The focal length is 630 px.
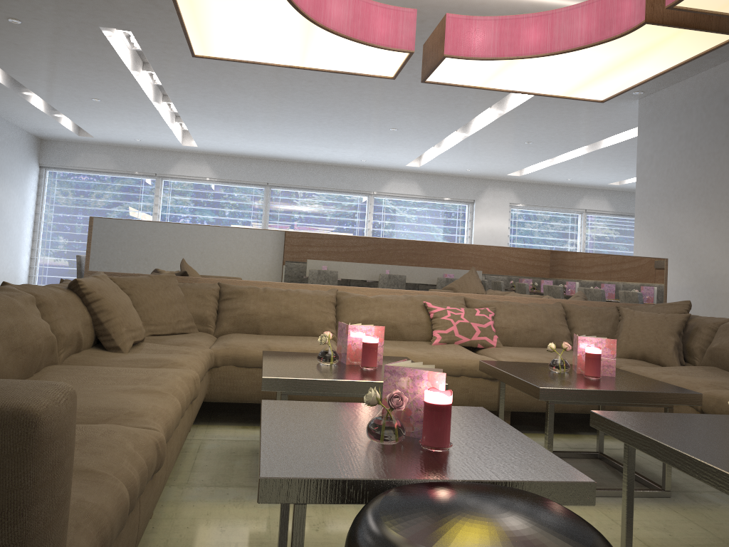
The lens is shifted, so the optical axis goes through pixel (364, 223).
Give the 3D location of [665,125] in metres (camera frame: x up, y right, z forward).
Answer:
(0.83, 2.54, 5.32)

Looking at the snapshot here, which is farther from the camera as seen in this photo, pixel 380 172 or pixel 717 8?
pixel 380 172

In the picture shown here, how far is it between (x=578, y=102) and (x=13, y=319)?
5293mm

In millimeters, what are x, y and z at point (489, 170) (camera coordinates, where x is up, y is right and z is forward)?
(852, 1997, 10057)

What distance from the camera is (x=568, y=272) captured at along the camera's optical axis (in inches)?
165

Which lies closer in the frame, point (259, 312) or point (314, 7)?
point (314, 7)

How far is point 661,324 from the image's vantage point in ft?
11.4

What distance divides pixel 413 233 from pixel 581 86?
24.2 feet

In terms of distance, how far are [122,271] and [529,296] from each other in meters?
2.57

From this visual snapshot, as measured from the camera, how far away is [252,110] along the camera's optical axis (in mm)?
7104

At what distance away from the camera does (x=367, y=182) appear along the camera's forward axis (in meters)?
10.6

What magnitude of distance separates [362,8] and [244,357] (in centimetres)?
178

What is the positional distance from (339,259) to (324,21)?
157 centimetres

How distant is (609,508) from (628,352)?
138cm

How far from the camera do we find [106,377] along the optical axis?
2027 millimetres

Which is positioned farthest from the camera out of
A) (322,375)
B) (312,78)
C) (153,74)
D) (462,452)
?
(153,74)

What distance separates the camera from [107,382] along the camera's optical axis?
196 centimetres

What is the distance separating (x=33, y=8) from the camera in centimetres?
450

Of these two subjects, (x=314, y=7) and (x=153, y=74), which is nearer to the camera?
(x=314, y=7)

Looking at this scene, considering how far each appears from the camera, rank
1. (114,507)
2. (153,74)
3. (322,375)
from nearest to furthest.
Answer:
(114,507), (322,375), (153,74)

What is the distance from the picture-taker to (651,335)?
3.45 metres

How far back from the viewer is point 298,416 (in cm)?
162

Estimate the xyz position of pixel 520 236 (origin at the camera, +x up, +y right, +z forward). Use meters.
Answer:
(-0.23, 2.75, 11.15)
